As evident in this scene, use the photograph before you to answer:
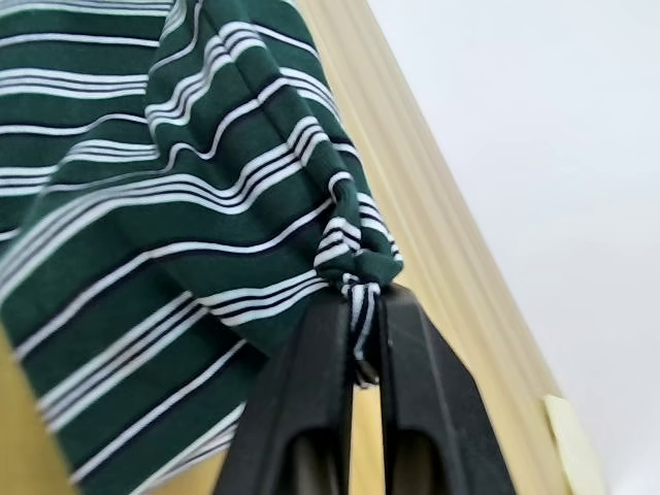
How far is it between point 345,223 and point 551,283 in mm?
627

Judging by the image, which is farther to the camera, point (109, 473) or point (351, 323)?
point (109, 473)

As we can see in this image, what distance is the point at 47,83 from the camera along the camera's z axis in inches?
5.63

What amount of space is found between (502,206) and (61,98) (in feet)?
2.114

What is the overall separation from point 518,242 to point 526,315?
0.140 m

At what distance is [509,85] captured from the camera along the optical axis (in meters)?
0.572

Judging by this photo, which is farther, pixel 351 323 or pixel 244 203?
pixel 244 203

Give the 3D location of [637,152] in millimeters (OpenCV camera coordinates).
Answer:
(486, -181, 493)

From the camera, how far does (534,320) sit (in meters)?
0.597

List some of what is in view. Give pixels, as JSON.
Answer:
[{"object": "T-shirt", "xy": [154, 206]}]

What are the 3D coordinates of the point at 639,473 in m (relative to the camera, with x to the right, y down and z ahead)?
(0.546, 0.373, 0.537)

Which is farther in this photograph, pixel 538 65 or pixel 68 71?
pixel 538 65

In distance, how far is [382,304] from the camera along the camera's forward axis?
0.074 metres

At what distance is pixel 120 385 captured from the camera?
0.376 ft

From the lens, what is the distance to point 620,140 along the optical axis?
50.3 centimetres

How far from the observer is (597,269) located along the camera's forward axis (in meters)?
0.540

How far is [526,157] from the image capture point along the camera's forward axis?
1.879ft

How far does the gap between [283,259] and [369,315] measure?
0.046 m
